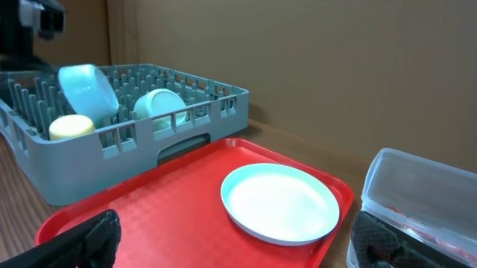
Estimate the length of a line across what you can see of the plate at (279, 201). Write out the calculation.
Physical span ≈ 18.0 cm
Edge pixels: (221, 185), (336, 223)
Span in the image = √((336 − 221)² + (223 − 185)²) = 121 px
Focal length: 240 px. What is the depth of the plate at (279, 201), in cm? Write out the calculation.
Depth = focal length × physical span / span in the image = 240 × 18.0 / 121 = 35.7 cm
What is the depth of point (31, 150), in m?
0.335
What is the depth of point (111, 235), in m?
0.088
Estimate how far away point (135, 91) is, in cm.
75.8
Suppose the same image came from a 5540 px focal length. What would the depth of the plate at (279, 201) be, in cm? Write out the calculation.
Depth = focal length × physical span / span in the image = 5540 × 18.0 / 121 = 824.1 cm
